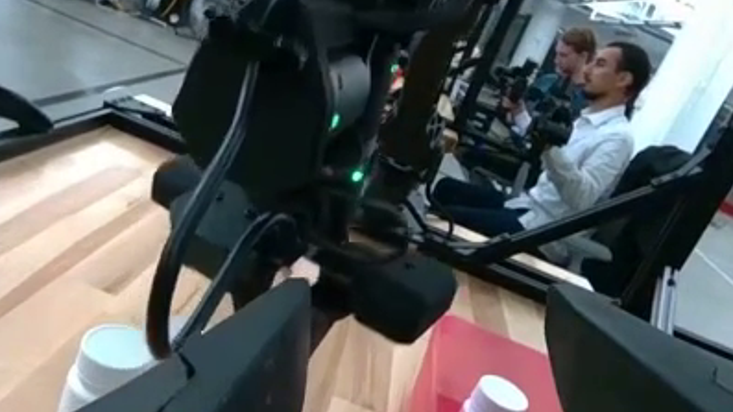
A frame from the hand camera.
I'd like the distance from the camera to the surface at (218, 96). approx. 23 centimetres
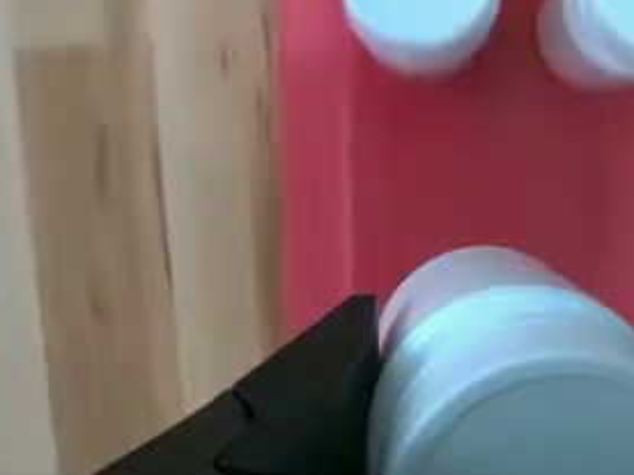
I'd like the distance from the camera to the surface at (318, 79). approx. 24 centimetres
